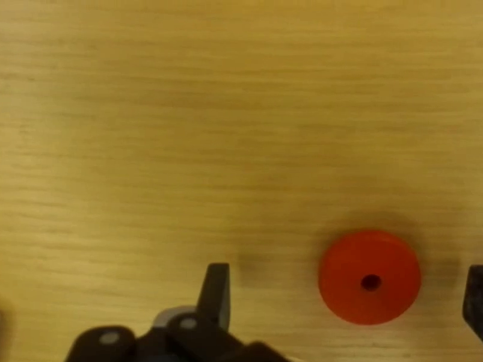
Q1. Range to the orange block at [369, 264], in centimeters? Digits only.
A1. 15.9

